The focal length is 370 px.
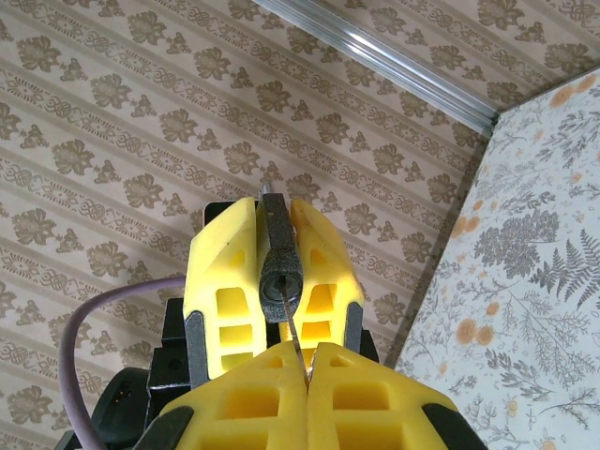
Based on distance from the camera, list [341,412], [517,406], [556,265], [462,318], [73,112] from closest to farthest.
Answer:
[341,412] < [517,406] < [556,265] < [462,318] < [73,112]

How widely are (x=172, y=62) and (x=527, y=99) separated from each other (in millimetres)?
693

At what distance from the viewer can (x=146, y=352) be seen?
26.70 inches

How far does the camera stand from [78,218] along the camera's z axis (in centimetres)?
66.2

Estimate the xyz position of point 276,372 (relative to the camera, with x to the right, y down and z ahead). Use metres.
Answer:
(-0.006, 0.031, 0.076)

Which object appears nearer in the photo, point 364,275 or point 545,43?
point 545,43

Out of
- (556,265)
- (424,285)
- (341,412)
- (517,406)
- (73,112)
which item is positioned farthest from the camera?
(424,285)

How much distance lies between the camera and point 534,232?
0.506m

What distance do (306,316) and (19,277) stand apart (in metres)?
0.726

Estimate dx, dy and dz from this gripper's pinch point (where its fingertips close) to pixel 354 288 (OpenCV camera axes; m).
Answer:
(0.016, -0.015, 0.027)

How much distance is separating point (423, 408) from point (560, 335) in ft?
1.441

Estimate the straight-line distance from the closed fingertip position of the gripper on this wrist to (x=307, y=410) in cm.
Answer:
2.9

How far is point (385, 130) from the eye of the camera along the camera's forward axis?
0.778 metres

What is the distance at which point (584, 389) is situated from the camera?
1.158ft

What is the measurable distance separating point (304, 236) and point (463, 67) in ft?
2.443

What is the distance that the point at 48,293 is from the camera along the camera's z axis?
2.129ft

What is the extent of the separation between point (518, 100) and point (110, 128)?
0.798 metres

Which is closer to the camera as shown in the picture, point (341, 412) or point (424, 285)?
point (341, 412)

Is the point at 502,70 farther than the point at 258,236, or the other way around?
the point at 502,70

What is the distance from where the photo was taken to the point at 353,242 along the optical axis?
0.758m

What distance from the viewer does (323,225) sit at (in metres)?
0.124

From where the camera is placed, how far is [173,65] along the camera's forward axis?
70.3 cm

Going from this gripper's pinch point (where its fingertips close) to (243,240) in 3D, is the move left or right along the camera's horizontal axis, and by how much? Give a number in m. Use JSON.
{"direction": "left", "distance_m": 0.019}

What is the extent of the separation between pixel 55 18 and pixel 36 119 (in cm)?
19.1

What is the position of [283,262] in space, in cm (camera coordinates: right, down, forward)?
(-0.5, 1.1, 10.4)

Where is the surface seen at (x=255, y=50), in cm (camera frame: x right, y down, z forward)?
(-9.5, -35.2, 73.4)

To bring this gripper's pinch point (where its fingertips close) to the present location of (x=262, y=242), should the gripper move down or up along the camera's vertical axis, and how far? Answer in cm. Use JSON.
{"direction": "up", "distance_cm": 3.0}
